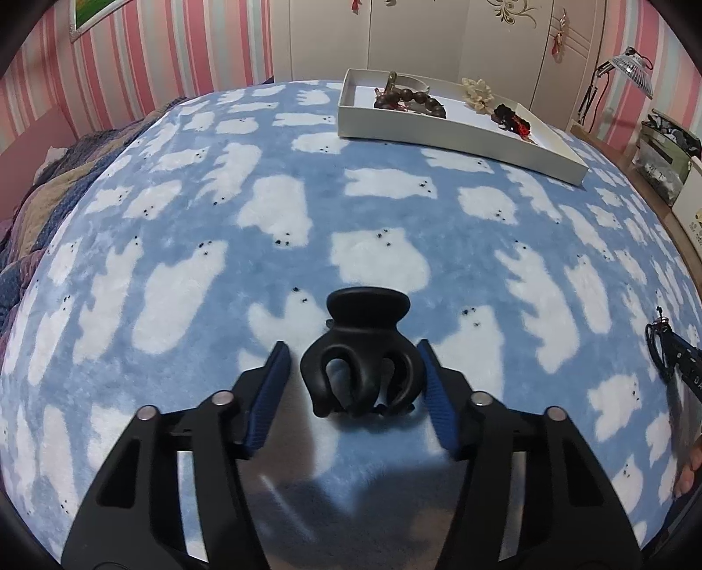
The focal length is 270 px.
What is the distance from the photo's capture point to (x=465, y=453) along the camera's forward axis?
0.061 metres

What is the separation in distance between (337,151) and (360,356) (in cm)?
20.5

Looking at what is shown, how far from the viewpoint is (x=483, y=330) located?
0.443 ft

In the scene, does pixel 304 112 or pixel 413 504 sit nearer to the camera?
pixel 413 504

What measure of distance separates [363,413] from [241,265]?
10.9 centimetres

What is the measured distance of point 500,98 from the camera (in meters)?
0.366

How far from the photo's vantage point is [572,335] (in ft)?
0.433

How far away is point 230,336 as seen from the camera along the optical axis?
0.126 metres

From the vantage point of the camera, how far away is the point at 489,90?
353 millimetres

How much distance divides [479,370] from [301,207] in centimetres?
15.3

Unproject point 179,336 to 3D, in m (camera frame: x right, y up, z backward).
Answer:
(-0.093, -0.030, -0.123)

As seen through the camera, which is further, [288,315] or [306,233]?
[306,233]

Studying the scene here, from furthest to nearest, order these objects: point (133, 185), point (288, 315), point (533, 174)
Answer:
1. point (533, 174)
2. point (133, 185)
3. point (288, 315)

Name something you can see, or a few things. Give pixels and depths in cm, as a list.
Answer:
- bear-print blanket [281,206]: 18.5 cm
- white tray [461,132]: 23.3 cm
- black hair clip [362,358]: 9.4 cm

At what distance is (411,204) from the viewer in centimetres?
19.2

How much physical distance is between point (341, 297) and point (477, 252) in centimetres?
11.6

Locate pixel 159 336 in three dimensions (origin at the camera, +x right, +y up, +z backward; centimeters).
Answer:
(-10.7, -3.1, -12.1)

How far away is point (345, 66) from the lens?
86.4 centimetres
